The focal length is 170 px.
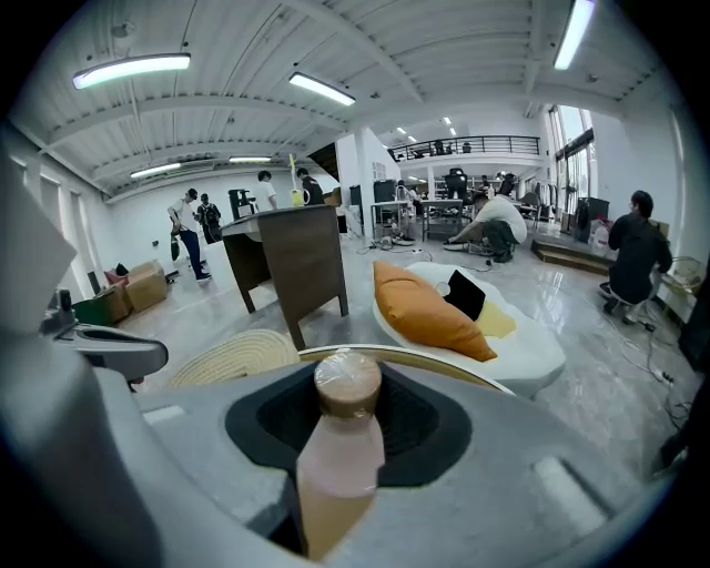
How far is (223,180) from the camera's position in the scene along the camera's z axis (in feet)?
12.645

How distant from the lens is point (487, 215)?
1678 millimetres

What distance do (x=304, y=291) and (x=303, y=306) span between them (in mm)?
83

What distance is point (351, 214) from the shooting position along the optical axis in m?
3.696

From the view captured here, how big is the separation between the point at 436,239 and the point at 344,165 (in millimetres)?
3025

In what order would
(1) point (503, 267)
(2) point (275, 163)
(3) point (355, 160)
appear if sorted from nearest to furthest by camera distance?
(1) point (503, 267)
(3) point (355, 160)
(2) point (275, 163)

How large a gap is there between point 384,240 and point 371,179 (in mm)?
1744

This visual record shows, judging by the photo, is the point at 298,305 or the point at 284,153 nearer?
the point at 298,305

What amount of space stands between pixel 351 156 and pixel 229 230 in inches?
168.37

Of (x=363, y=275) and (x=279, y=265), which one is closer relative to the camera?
(x=279, y=265)

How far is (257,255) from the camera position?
50.63 inches

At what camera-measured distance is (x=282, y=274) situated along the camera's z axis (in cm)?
72.1

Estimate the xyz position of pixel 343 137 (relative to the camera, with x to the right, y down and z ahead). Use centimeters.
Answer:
(-19.0, -344.2, 331.7)

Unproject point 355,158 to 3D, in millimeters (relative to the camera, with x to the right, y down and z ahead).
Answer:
(116, -3255, 3906)

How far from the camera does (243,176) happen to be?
4248 mm

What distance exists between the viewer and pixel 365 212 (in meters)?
3.783

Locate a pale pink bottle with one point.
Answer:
(333, 454)

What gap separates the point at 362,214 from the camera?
397.7 cm
